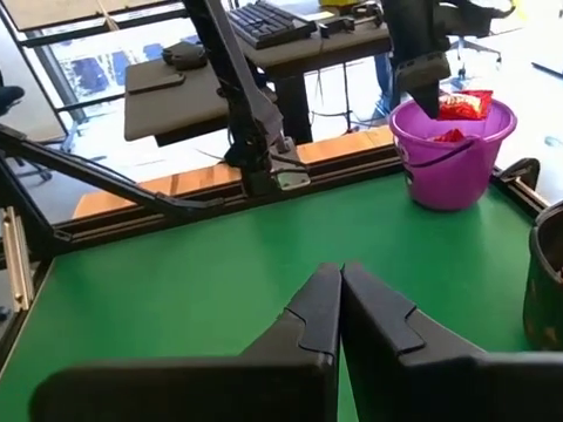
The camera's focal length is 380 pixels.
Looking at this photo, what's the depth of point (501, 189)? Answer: Approx. 0.57 metres
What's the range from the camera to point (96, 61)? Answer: Approx. 3.09 metres
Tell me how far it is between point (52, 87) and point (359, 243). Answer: Approx. 3.35 metres
